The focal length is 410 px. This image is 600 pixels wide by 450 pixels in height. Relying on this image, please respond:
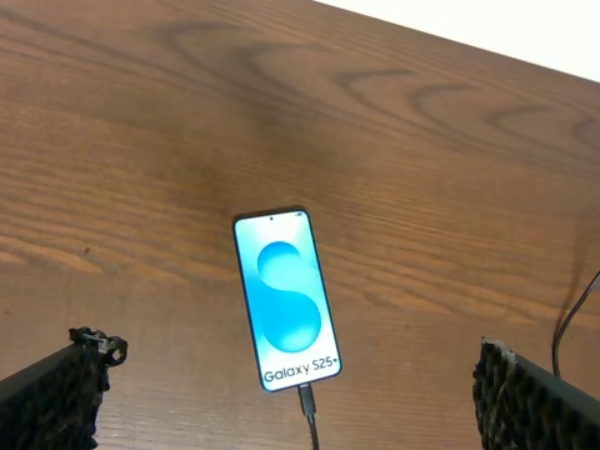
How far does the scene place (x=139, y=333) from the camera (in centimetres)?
34.3

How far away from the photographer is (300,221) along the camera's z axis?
39.6cm

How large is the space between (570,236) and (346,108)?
1.032 ft

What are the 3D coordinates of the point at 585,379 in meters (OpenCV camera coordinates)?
(0.314, 0.170, 0.444)

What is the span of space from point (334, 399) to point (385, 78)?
14.21 inches

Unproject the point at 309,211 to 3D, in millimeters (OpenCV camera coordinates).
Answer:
(9, -13, 413)

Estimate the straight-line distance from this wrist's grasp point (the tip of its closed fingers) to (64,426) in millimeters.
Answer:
49

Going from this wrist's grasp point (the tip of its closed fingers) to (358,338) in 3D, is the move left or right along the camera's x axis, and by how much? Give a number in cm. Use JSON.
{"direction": "right", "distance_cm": 5.7}

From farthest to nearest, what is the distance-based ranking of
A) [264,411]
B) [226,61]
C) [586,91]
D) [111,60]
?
[586,91]
[226,61]
[111,60]
[264,411]

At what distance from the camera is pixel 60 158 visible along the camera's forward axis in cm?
36.5

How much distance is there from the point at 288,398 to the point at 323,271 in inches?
4.72

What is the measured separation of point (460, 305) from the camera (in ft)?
1.406

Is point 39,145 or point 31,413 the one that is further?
point 39,145

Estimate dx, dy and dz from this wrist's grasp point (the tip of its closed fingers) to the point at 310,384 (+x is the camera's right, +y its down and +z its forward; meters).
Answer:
(0.011, 0.111, 0.272)

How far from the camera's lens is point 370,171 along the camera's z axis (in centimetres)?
44.4

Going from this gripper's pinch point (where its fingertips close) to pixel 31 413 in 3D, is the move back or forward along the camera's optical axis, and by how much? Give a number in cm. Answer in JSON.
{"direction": "back", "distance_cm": 2.3}

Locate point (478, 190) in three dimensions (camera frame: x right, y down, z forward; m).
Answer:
(0.208, -0.040, 0.475)

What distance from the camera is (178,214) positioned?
0.379m

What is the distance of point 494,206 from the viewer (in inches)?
18.67

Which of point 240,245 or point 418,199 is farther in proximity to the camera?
point 418,199

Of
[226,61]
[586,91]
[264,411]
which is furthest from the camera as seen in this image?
[586,91]

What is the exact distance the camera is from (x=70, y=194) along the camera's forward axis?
35.9cm

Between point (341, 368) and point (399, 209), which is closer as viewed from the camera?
point (341, 368)

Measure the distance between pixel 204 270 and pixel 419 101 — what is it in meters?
0.321

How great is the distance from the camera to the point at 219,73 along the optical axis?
1.409 feet

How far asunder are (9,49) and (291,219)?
0.314 metres

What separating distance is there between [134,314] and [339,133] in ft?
0.906
